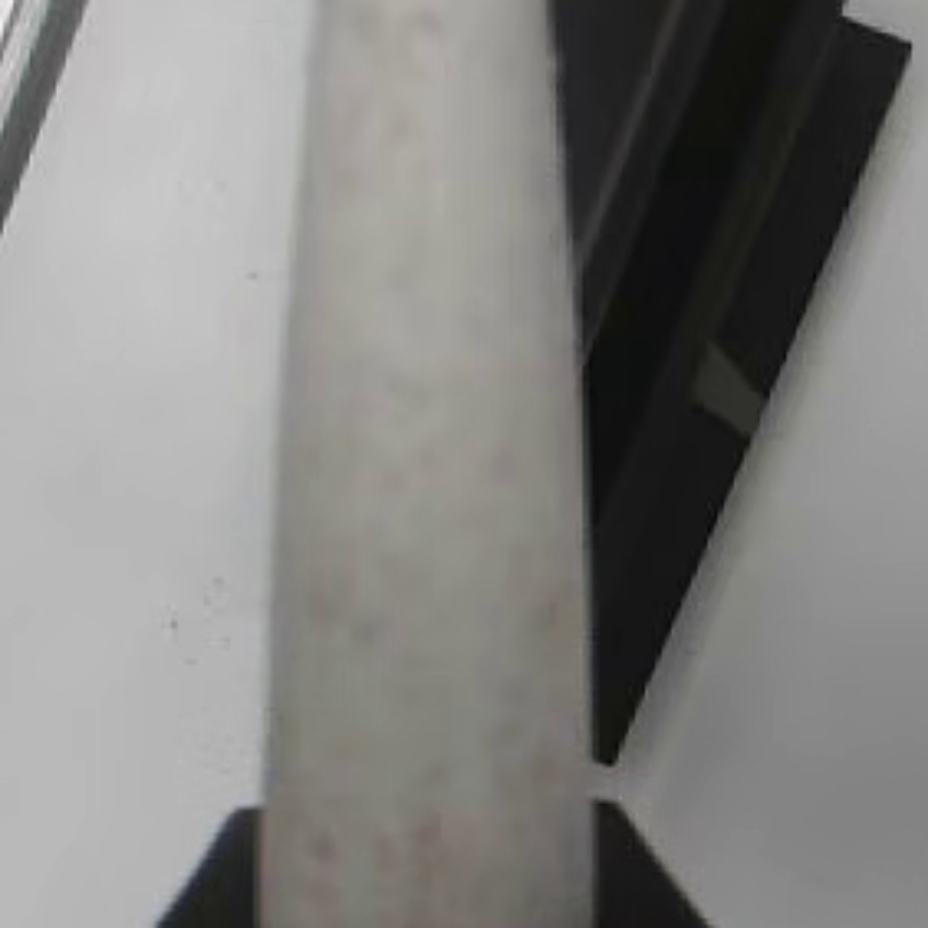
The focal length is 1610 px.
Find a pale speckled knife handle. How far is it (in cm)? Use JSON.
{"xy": [429, 860], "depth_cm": 8.4}
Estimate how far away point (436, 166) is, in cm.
8.5
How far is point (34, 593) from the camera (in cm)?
34.7
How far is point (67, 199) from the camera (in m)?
0.335
